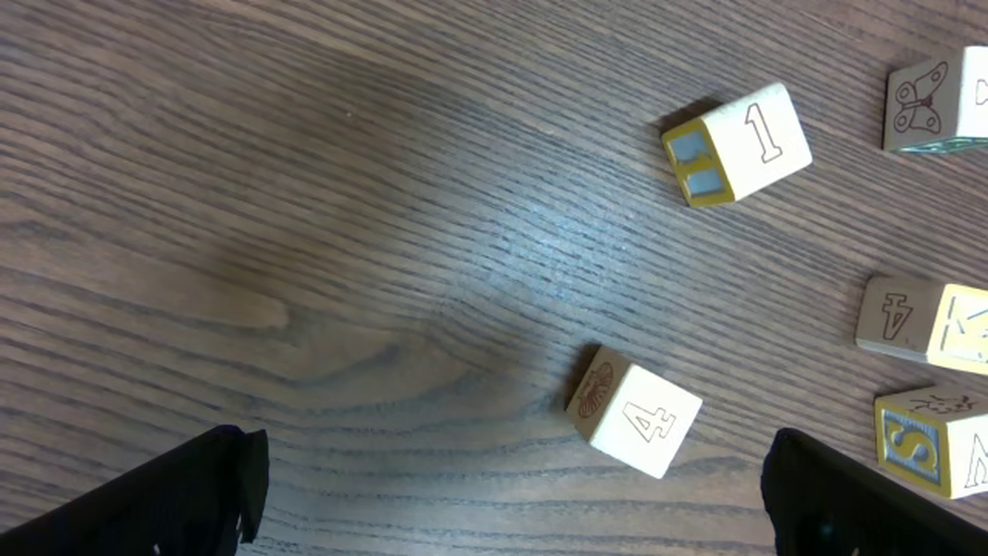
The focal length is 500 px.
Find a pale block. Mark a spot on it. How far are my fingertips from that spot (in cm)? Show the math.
Where the fingertips would meet: pixel (491, 457), depth ≈ 9.5 cm
Pale block: pixel (633, 411), depth ≈ 16.3 cm
Forward = object depth - fingertip depth = 16.3 - 9.5 = 6.8 cm
Right of the fingertips ≈ 4.5 cm
Down from the fingertips ≈ 0.9 cm
Straight-line distance = √(forward² + right² + down²) = √(6.8² + 4.5² + 0.9²) = 8.2 cm
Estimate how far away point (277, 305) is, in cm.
17.3
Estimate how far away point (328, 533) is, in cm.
18.1
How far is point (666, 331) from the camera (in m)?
0.194
